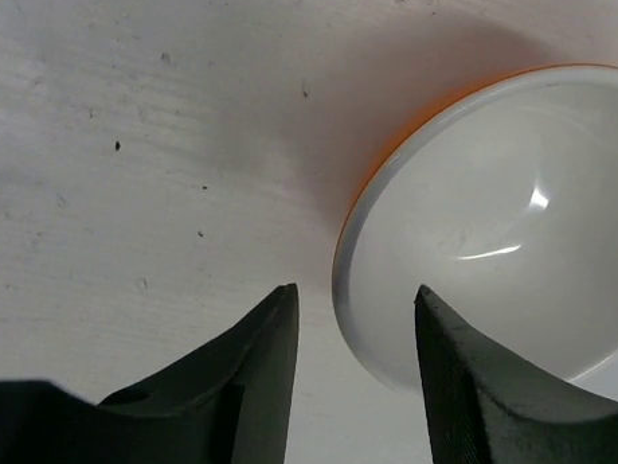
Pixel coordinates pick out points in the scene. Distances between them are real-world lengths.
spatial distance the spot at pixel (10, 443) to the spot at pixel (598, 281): 18.9 centimetres
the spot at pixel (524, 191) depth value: 18.7 centimetres
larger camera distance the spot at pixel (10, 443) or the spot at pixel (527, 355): the spot at pixel (527, 355)
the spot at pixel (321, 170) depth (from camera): 18.5 centimetres
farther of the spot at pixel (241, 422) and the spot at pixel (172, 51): the spot at pixel (172, 51)
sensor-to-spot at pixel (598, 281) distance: 18.0 centimetres
